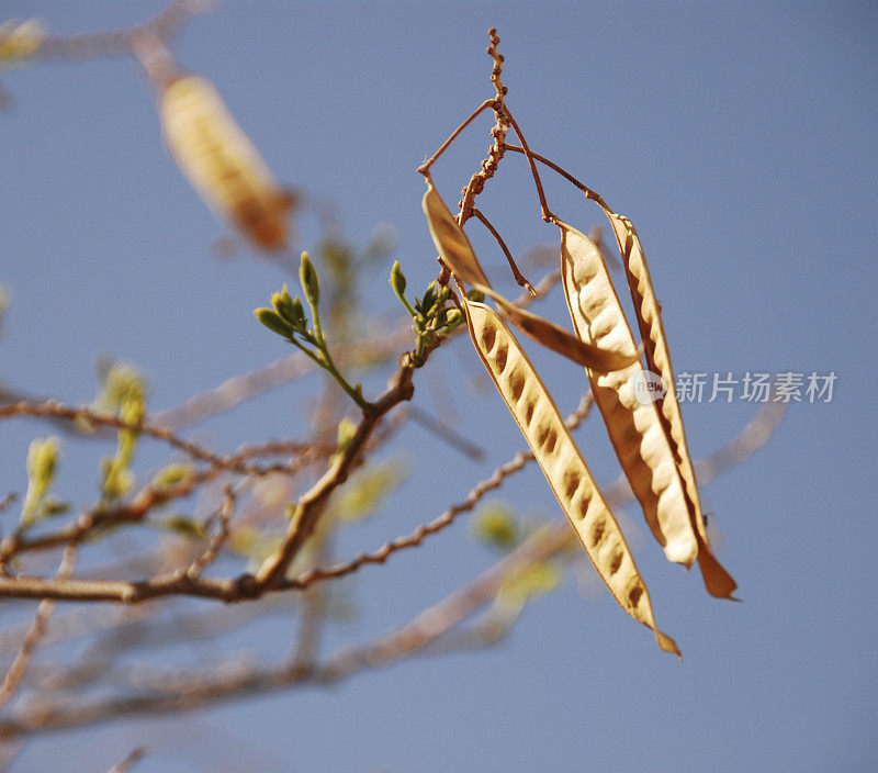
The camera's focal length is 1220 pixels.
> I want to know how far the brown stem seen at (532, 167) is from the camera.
33.2 centimeters
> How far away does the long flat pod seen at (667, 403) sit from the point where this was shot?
31.6 centimeters
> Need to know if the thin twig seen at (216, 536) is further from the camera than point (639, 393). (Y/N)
Y
